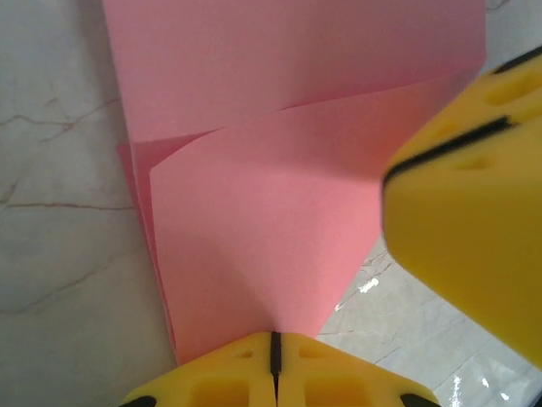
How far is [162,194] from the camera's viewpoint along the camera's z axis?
67mm

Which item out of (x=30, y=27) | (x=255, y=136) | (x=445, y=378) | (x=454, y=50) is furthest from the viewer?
(x=445, y=378)

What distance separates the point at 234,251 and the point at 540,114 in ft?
0.190

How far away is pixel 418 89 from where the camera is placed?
0.328ft

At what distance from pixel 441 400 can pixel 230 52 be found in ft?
0.554

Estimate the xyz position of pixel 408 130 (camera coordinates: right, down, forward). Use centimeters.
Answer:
(3.6, -1.9, 10.1)

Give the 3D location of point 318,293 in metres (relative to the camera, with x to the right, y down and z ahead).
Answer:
(0.012, 0.023, 0.097)

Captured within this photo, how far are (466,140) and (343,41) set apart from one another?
0.036 meters

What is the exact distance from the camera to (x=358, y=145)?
3.62 inches

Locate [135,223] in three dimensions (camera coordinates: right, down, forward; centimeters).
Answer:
(-2.4, 0.4, 6.7)

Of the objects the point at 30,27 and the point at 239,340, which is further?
the point at 239,340

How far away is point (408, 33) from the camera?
0.305 ft

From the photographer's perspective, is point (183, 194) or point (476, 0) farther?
point (476, 0)

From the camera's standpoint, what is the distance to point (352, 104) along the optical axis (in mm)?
88

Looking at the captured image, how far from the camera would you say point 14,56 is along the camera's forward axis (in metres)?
0.051

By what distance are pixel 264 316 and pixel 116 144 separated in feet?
0.164

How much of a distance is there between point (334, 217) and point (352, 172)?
0.038 ft

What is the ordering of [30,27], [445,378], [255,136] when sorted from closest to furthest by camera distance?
[30,27] → [255,136] → [445,378]

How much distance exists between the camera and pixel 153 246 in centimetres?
6.9

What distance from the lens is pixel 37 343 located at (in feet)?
0.204

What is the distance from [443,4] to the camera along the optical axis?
0.097 meters

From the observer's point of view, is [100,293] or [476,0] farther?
[476,0]

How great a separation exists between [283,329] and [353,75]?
6.2 centimetres
